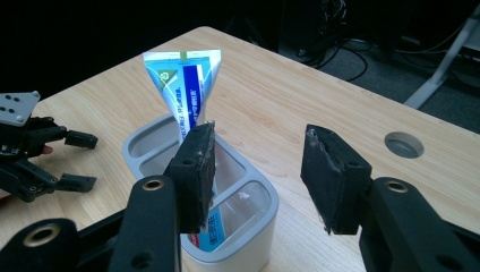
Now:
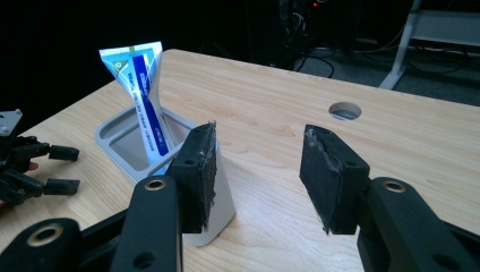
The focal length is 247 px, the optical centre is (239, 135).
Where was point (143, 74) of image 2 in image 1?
[194, 92]
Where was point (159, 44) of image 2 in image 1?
[217, 52]
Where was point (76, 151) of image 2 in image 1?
[94, 139]
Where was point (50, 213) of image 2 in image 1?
[62, 211]
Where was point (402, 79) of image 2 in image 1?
[440, 90]
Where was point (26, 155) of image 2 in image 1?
[41, 140]
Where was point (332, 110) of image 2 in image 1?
[387, 139]
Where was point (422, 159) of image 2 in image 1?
out of view
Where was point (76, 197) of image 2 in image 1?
[91, 196]
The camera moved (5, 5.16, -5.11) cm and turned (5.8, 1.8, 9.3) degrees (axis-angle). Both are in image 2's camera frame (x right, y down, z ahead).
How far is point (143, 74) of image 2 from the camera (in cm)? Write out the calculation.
Match in image 1: (194, 92)
Lens distortion: small
Corrected for the turn = (194, 92) rotated by (-5.8, -1.8, -9.3) degrees = (182, 125)
Shift in y = 125 − 74 = 51 px
Pixels from centre = 125 − 135 = -10 px
Depth = (focal length × move down − pixels from centre × move ahead) / shift = (247 × 5.16 − (-10) × (-5.11)) / 51 = (1274.52 − 51.1) / 51 = 1223.42 / 51 = 24.0 cm
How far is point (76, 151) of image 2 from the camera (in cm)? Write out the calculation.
Match in image 1: (94, 139)
Lens distortion: small
Corrected for the turn = (94, 139) rotated by (-5.8, -1.8, -9.3) degrees = (86, 189)
Shift in y = 189 − 151 = 38 px
Pixels from centre = 189 − 135 = 54 px
Depth = (focal length × move down − pixels from centre × move ahead) / shift = (247 × 5.16 − 54 × (-5.11)) / 38 = (1274.52 − (-275.94)) / 38 = 1550.46 / 38 = 40.8 cm
